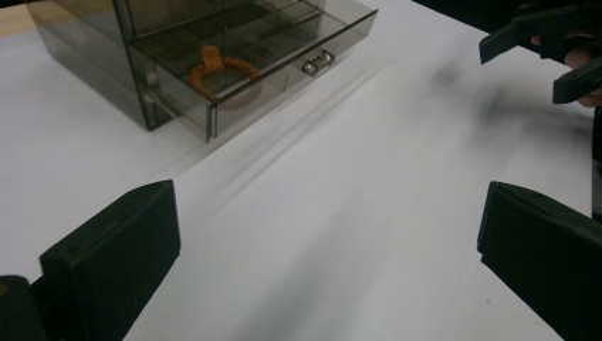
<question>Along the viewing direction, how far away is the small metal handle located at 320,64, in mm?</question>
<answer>about 248 mm</answer>
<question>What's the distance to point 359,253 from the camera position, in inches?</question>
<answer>about 8.0 in</answer>
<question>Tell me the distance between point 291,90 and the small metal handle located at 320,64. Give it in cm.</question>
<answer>about 5.9 cm</answer>
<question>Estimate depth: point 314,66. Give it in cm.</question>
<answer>about 23.9 cm</answer>
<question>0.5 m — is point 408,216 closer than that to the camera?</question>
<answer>yes</answer>
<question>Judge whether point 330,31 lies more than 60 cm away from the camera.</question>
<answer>no</answer>
